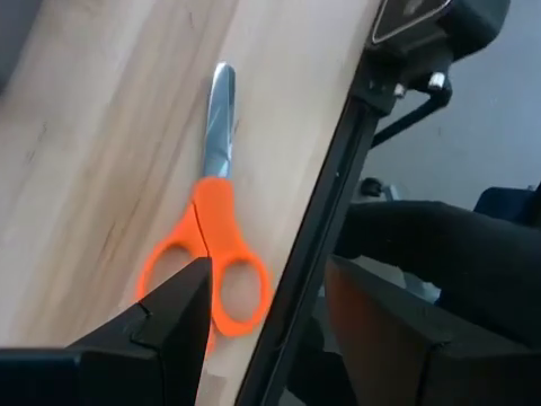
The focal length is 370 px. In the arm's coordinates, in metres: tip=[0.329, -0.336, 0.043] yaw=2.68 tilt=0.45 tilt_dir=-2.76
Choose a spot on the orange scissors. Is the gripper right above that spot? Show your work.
Orange scissors: at (210, 244)
Spot straight below the gripper: (224, 248)
Gap right in the image ≈ -0.005 m
Gap up in the image ≈ 0.002 m
Image right, in the arm's axes = (cos(yaw), sin(yaw)) = (cos(2.68), sin(2.68)) = (-0.895, 0.445)
Image up, in the arm's axes = (-sin(yaw), cos(yaw)) = (-0.445, -0.895)
Move = gap right × image right + gap up × image up = -0.005 × (-0.895, 0.445) + 0.002 × (-0.445, -0.895) = (0.004, -0.004) m
New position = tip + move = (0.329, -0.336) + (0.004, -0.004) = (0.333, -0.340) m
Distance to move = √(0.004² + (-0.004)²) = 0.006 m
Lined up (within 0.02 m)? 0.006 < 0.02, so yes
